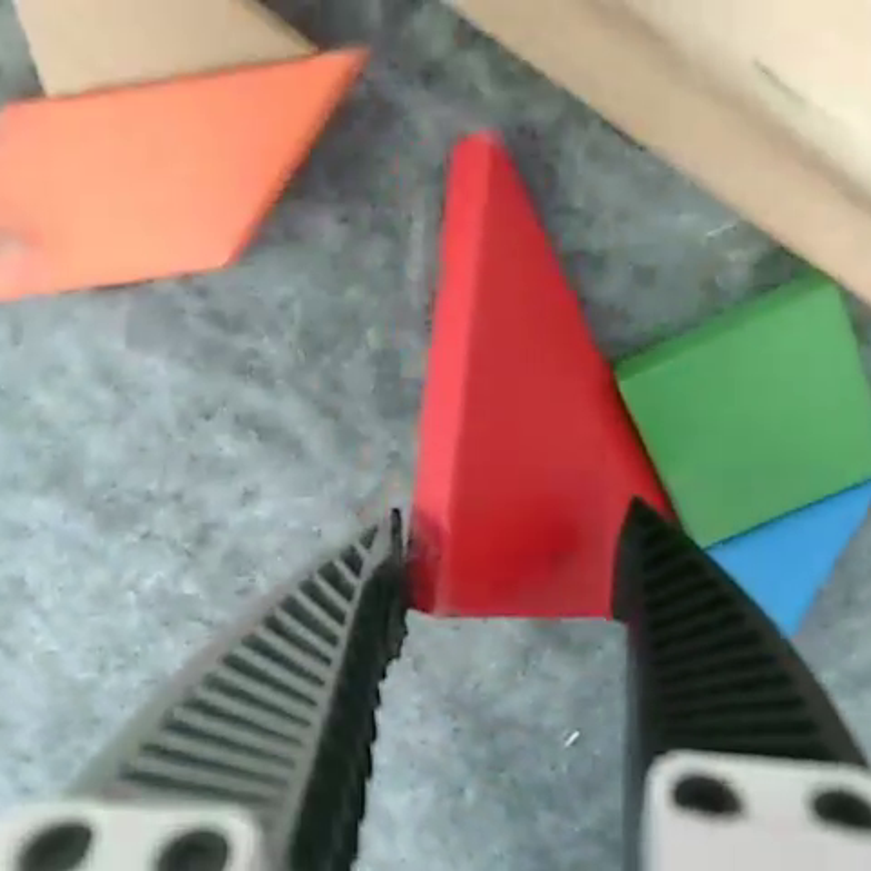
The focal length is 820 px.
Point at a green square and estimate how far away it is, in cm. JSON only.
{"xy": [753, 409], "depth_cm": 13.3}
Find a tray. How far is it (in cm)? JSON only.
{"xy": [853, 202], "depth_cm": 12.5}
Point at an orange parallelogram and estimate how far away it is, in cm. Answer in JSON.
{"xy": [137, 173], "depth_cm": 11.3}
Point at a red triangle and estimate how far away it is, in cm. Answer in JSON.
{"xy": [508, 456], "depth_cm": 12.0}
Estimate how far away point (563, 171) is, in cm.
12.2
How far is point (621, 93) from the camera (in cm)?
11.7
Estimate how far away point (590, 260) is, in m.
0.129
